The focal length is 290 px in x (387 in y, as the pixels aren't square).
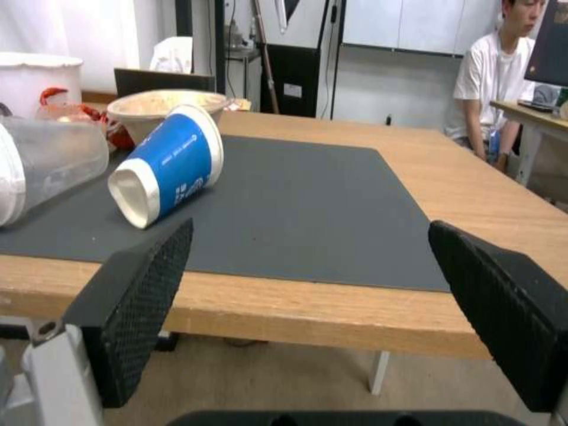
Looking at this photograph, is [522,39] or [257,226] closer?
[257,226]

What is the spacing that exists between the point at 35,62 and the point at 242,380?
912 mm

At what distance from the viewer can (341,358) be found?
1157mm

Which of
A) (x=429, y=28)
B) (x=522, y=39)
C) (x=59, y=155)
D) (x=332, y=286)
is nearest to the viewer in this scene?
(x=332, y=286)

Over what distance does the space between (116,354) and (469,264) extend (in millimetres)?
105

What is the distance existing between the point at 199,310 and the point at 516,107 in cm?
156.2

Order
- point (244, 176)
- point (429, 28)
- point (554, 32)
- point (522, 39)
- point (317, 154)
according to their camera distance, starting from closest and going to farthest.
point (244, 176) → point (317, 154) → point (554, 32) → point (522, 39) → point (429, 28)

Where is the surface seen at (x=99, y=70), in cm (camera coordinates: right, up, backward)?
(-49.2, 29.3, -75.3)

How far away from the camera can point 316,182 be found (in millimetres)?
435

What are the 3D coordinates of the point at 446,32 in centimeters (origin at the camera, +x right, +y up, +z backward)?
(129.8, 111.4, -228.0)

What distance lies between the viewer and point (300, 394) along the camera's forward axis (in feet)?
3.358

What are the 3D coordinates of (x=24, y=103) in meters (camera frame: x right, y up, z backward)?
(-0.459, 0.151, -0.500)

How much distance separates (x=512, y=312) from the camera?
7.8 cm

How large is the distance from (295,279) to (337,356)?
100.8cm

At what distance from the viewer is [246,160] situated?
49.3 cm

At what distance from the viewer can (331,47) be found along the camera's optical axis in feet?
8.576

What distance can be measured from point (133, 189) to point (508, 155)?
1.913 meters

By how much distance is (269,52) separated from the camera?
8.629 ft

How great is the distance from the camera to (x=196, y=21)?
3.421 ft

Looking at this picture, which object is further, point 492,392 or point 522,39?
point 522,39

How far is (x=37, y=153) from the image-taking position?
0.284 meters

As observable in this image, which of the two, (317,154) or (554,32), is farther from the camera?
(554,32)

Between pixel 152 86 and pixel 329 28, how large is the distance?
7.350 feet
